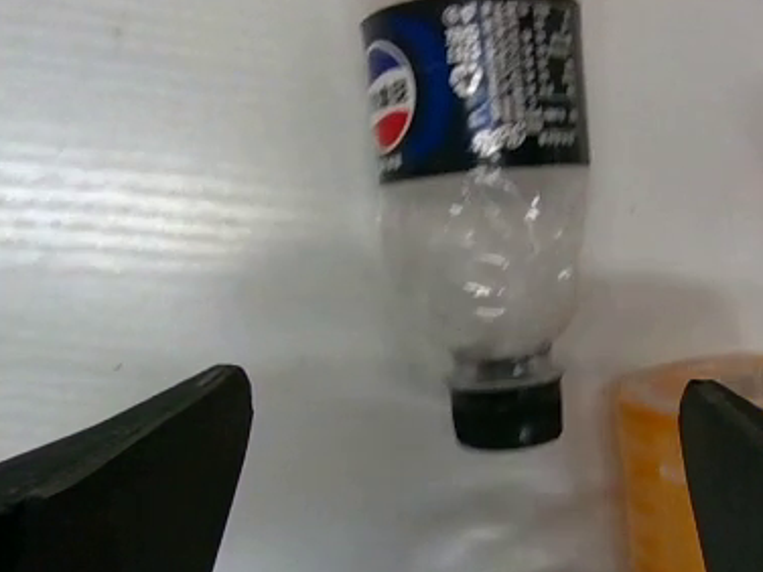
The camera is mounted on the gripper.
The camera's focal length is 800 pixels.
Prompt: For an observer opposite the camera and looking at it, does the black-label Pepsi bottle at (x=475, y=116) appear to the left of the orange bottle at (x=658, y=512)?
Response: No

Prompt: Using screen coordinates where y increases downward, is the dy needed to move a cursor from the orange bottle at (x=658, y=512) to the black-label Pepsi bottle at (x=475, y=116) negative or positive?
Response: Negative

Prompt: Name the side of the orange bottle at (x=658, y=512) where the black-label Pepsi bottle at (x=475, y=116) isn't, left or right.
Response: Right

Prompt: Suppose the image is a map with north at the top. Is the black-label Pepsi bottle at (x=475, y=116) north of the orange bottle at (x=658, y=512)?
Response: Yes

